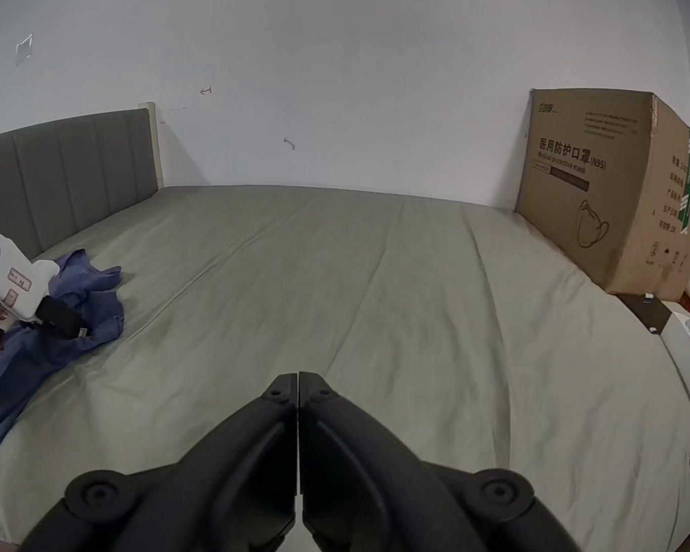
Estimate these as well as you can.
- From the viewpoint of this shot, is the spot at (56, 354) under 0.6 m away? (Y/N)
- Y.
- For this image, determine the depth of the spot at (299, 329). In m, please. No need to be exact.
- Approximately 0.38 m.
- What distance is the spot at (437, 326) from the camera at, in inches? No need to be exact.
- Approximately 16 in.
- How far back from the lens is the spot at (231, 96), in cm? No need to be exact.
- Approximately 88 cm.
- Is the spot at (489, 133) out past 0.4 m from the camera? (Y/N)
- Y.
